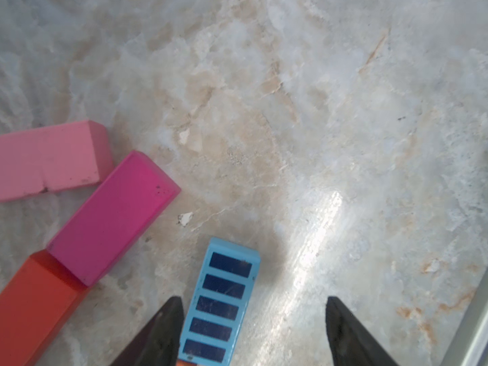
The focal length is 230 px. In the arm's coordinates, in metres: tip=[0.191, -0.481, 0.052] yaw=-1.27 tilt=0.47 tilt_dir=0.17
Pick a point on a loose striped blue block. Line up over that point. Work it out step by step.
Loose striped blue block: at (219, 304)
Where the gripper would land: (252, 279)
Offset right in the picture ~ -0.016 m
Offset up in the picture ~ -0.013 m
Picture right, in the arm's axes = (cos(yaw), sin(yaw)) = (cos(-1.27), sin(-1.27)) = (0.296, -0.955)
Picture up, in the arm's axes = (-sin(yaw), cos(yaw)) = (0.955, 0.296)
Move = offset right * picture right + offset up * picture up = -0.016 * (0.296, -0.955) + (-0.013) * (0.955, 0.296) = (-0.017, 0.011) m
Target = tip + move = (0.191, -0.481) + (-0.017, 0.011) = (0.174, -0.470) m
Distance to move = sqrt((-0.017)**2 + 0.011**2) = 0.02025 m
Lined up already (within 0.02 m)? 0.02025 >= 0.02, so no
